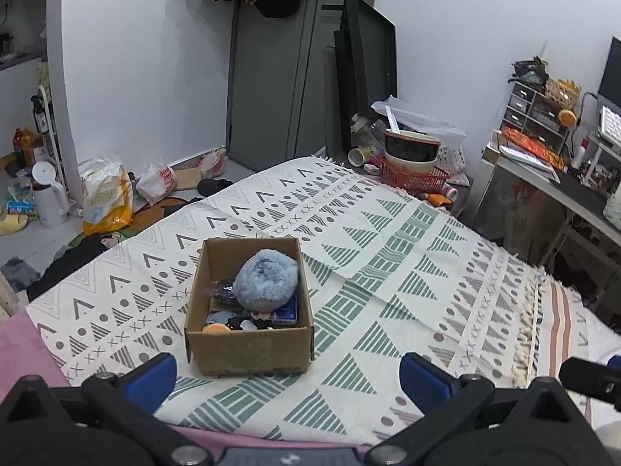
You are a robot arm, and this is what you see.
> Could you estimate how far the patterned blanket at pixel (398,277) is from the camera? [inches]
Roughly 24.3 inches.
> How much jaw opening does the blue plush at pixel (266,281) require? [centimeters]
Around 7.8 centimeters across.
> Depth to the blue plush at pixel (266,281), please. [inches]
It's 18.4 inches away.
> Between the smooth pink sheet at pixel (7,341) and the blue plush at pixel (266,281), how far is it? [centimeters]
Just about 46.9 centimeters.
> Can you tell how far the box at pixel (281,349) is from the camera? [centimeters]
Its depth is about 41.3 centimeters.
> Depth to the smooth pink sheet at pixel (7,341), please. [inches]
I'd estimate 16.9 inches.
